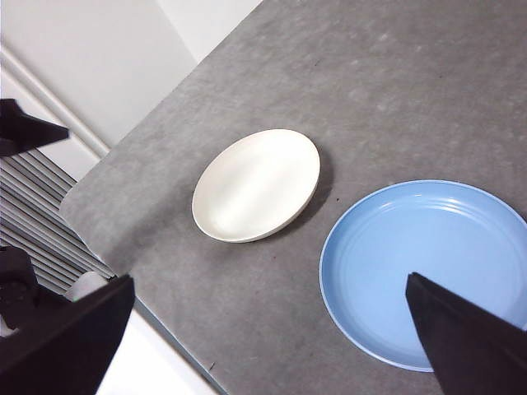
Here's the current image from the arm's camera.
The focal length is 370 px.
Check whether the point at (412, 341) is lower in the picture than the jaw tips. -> yep
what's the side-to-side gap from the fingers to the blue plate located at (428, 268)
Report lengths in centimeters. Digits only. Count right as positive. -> 15.7
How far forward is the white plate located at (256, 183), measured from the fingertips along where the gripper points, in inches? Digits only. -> 16.4
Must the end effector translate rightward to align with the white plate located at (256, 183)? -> nope
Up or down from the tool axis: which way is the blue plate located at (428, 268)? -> down
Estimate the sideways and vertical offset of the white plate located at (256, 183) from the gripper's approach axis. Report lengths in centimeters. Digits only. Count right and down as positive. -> -2.0, 11.0
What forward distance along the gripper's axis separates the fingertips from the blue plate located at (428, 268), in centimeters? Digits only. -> 21.5
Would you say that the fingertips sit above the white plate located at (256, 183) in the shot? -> nope
